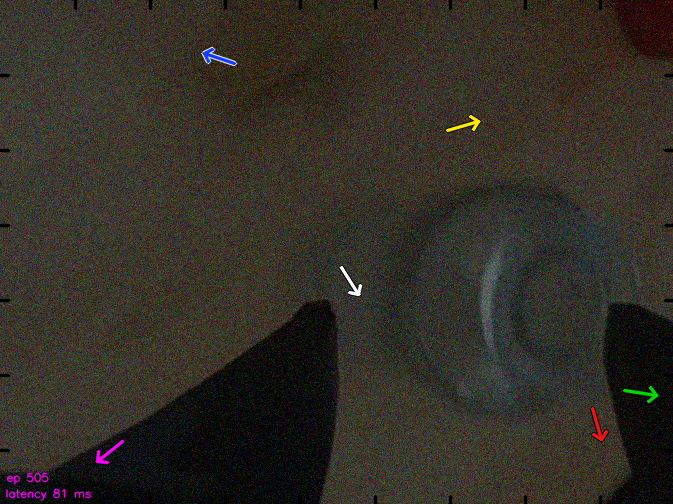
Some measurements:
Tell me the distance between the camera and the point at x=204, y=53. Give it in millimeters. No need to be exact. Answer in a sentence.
The image puts the point at x=204, y=53 at a depth of 242 mm.
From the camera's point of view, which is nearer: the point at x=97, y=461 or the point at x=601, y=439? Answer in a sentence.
The nearer to the camera, of the point at x=97, y=461 and the point at x=601, y=439, is the point at x=97, y=461.
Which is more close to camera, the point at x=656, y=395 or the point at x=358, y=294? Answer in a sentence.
Measured from the camera, the closer of the point at x=656, y=395 and the point at x=358, y=294 is the point at x=656, y=395.
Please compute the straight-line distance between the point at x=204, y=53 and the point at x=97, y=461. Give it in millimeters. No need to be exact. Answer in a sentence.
In the real scene, the point at x=204, y=53 and the point at x=97, y=461 are separated by 199 mm, point to point.
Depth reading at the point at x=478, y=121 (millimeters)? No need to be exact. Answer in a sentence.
Looking through the camera, the point at x=478, y=121 is about 272 mm away.
